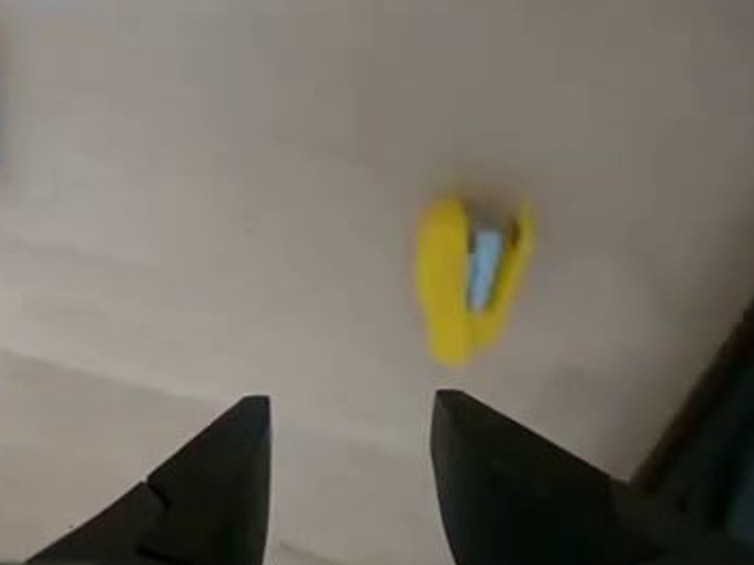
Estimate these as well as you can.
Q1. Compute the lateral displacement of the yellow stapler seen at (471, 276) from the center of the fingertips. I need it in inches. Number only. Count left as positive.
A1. -1.4

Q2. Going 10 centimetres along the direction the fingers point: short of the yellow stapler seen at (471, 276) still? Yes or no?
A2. no

